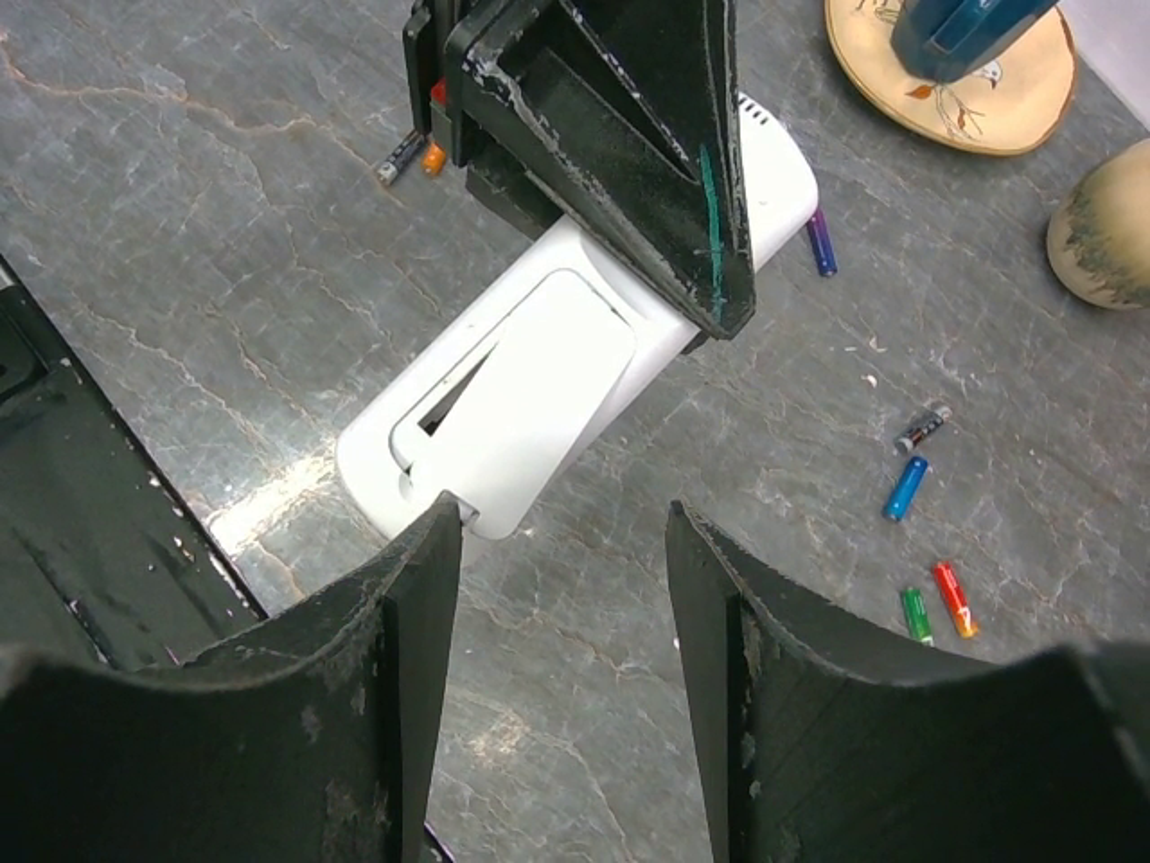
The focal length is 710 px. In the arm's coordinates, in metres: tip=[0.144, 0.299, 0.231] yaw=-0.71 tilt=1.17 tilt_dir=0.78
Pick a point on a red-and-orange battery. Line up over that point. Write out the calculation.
Red-and-orange battery: at (944, 574)
Where the gripper would land: (483, 589)
Gap right in the picture ~ 0.262 m
Gap up in the picture ~ 0.008 m
Picture right, in the arm's axes = (cos(yaw), sin(yaw)) = (cos(-0.71), sin(-0.71)) = (0.758, -0.652)
Picture up, in the arm's axes = (-sin(yaw), cos(yaw)) = (0.652, 0.758)
Move = gap right * picture right + gap up * picture up = 0.262 * (0.758, -0.652) + 0.008 * (0.652, 0.758) = (0.204, -0.165) m
Goal = tip + move = (0.144, 0.299) + (0.204, -0.165) = (0.348, 0.134) m
Distance to move = sqrt(0.204**2 + (-0.165)**2) = 0.262 m
Lined up already (within 0.02 m)? 0.262 >= 0.02, so no
